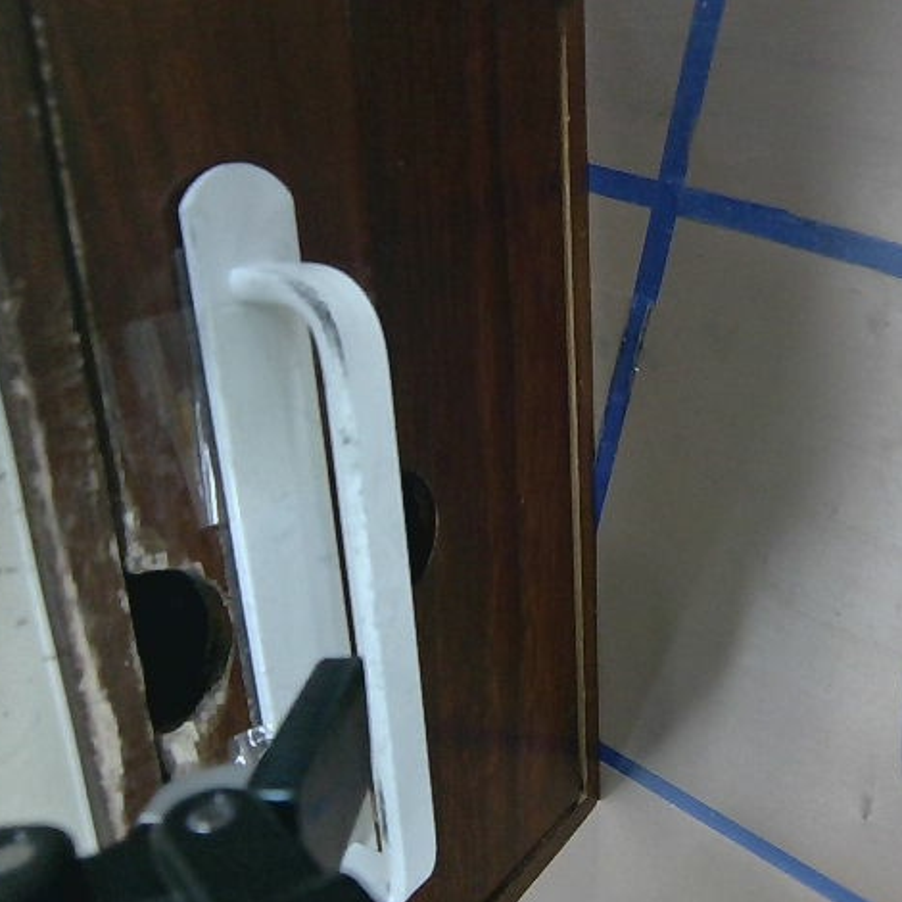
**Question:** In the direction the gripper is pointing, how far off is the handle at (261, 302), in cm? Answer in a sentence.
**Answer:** Only counting the approach direction, the handle at (261, 302) is forward of the fingertip plane by 4.4cm.

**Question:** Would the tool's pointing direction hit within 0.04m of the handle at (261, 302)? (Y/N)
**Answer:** N

